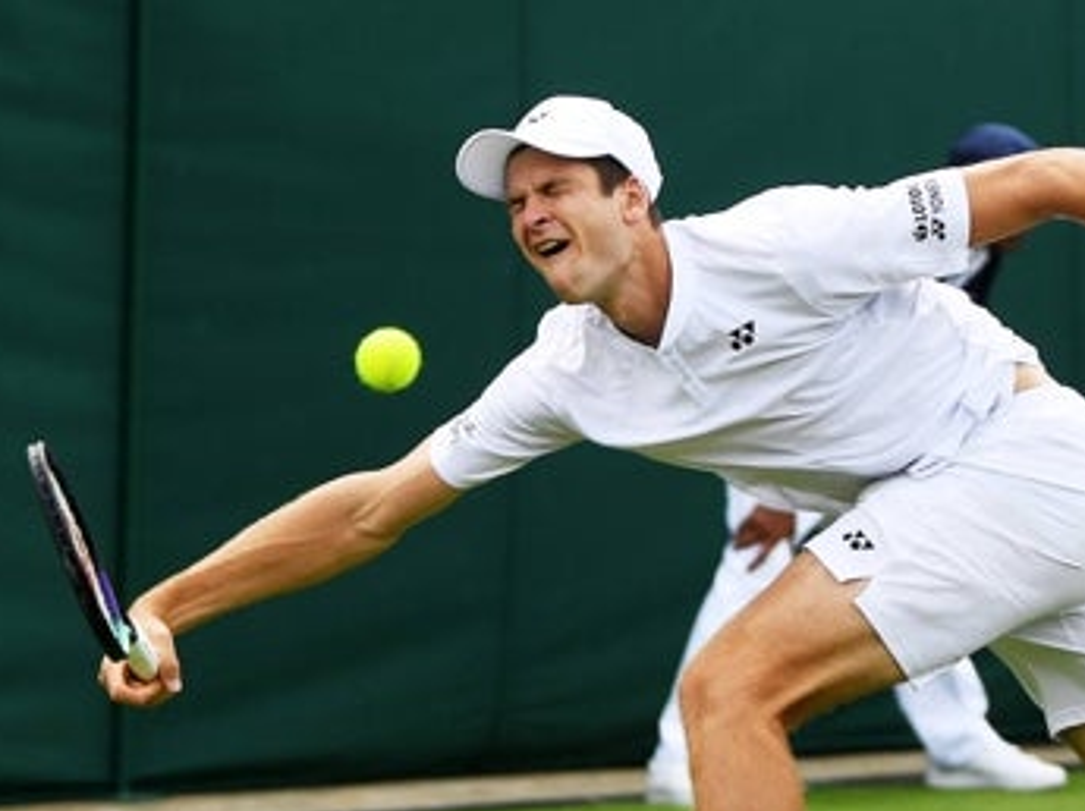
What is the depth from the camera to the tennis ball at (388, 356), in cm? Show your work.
Edge pixels: (352, 359), (423, 359)
True size across the view ≈ 16.7 cm
Apparent size = 423 - 352 = 71 px
Focal length ≈ 4510 px
Depth = focal length * true size / apparent size = 4510 * 16.7 / 71 = 1060.8 cm
